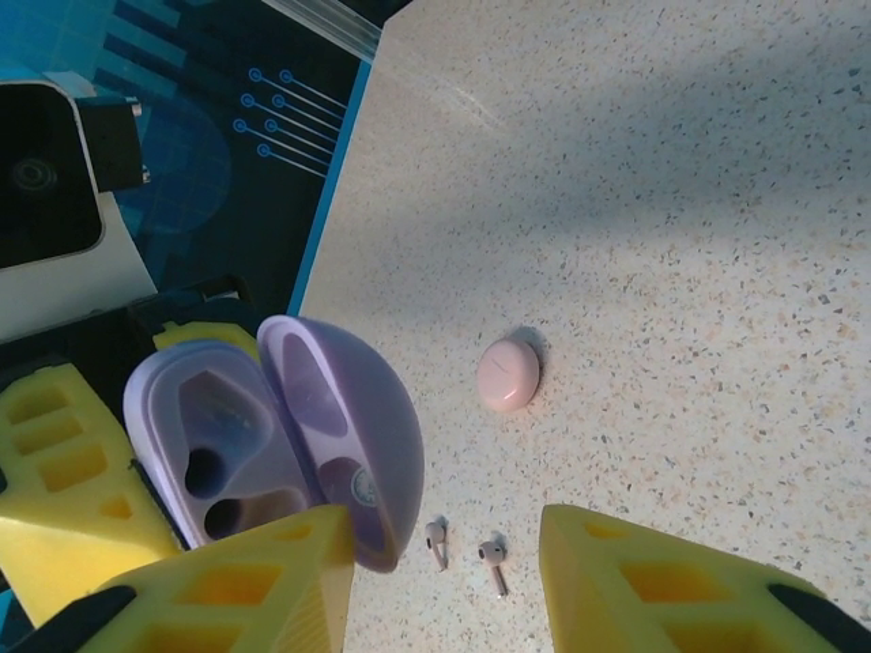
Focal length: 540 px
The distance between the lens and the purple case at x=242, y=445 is 9 cm.
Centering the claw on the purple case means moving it 3 cm left and 1 cm up.
